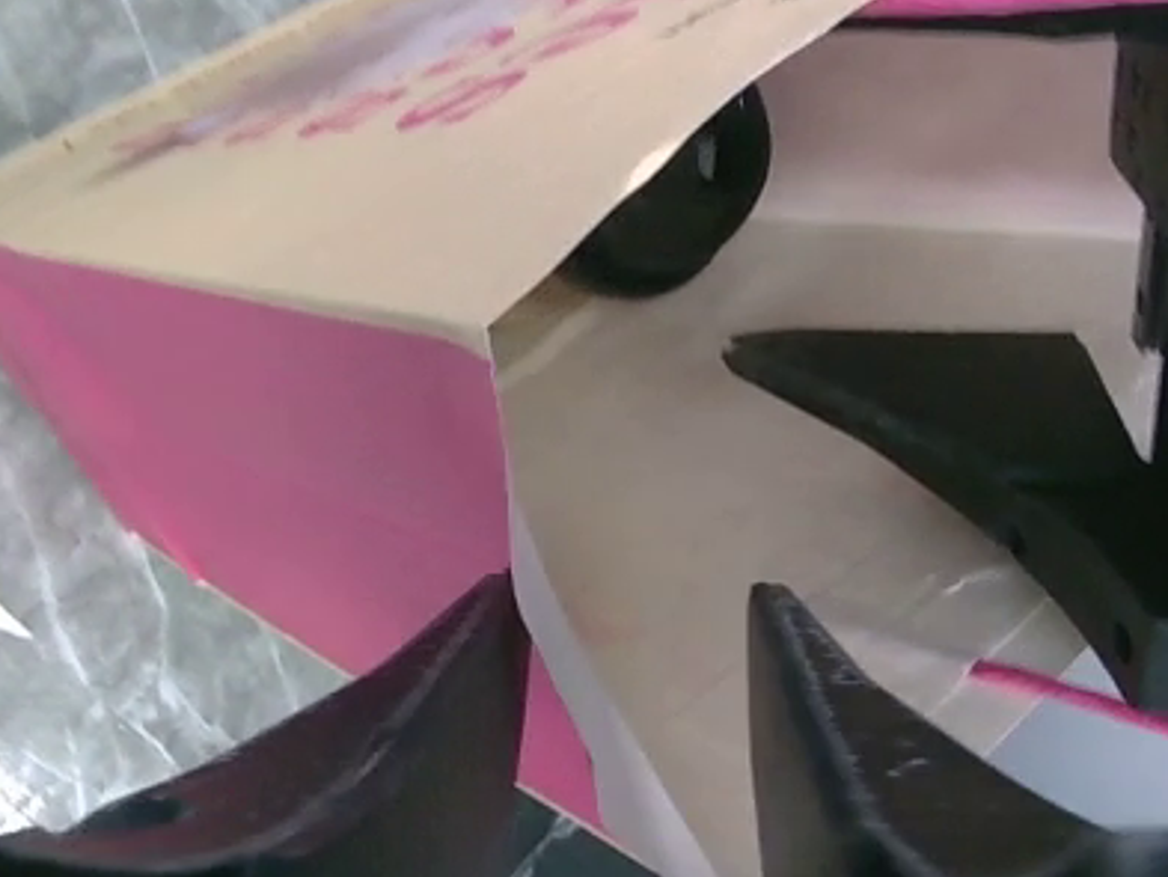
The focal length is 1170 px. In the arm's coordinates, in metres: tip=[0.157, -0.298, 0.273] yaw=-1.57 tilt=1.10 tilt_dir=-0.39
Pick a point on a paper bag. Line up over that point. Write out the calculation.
Paper bag: at (334, 304)
Spot straight below the gripper: (156, 572)
Offset right in the picture ≈ -0.037 m (measured parallel to the ground, though from here the point appears right of the landing spot)
Offset up in the picture ≈ 0.035 m
Picture right, in the arm's axes = (cos(yaw), sin(yaw)) = (cos(-1.57), sin(-1.57)) = (0.001, -1.000)
Picture up, in the arm's axes = (-sin(yaw), cos(yaw)) = (1.000, 0.001)
Move = offset right × picture right + offset up × picture up = -0.037 × (0.001, -1.000) + 0.035 × (1.000, 0.001) = (0.035, 0.037) m
Goal = tip + move = (0.157, -0.298) + (0.035, 0.037) = (0.192, -0.261) m
Length of the move = √(0.035² + 0.037²) = 0.051 m
Lined up before the move (within 0.02 m)? 0.051 ≥ 0.02, so no
